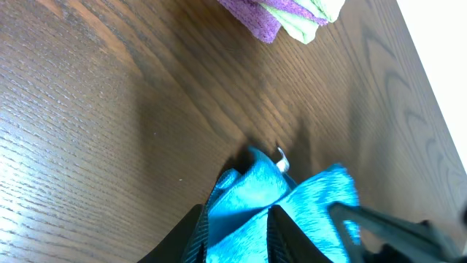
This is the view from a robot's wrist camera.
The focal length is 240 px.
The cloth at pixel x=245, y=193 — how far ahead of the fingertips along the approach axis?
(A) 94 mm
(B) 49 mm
(A)
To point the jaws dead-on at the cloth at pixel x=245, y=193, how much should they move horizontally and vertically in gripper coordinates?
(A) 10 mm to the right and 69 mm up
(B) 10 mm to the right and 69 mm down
(B)
